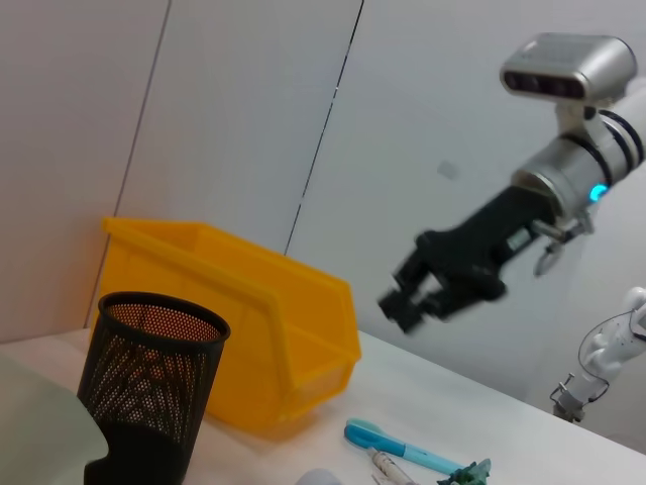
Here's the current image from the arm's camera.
Q1. What depth would a depth sensor at the camera report for the yellow trash can at (252, 323) in inches? Round it. Tell me briefly.
A1. Along the camera's viewing axis, the yellow trash can at (252, 323) is 19 inches out.

Q2. What depth would a depth sensor at the camera report for the pen holder at (152, 380) in inches? Round it. Tell me briefly.
A2. Along the camera's viewing axis, the pen holder at (152, 380) is 14 inches out.

Q3. What depth would a depth sensor at the camera report for the scissors at (395, 445) in inches? Round it. Tell me briefly.
A3. Along the camera's viewing axis, the scissors at (395, 445) is 21 inches out.

Q4. What depth would a depth sensor at the camera report for pixel (613, 395) in inches? Round it. Tell me briefly.
A4. Along the camera's viewing axis, pixel (613, 395) is 89 inches out.

Q5. What depth would a depth sensor at the camera report for pixel (462, 361) in inches? Round it. Tell me briefly.
A5. Along the camera's viewing axis, pixel (462, 361) is 35 inches out.

Q6. What depth would a depth sensor at the camera report for pixel (405, 401) in inches? Round it. Tell me briefly.
A6. Along the camera's viewing axis, pixel (405, 401) is 27 inches out.

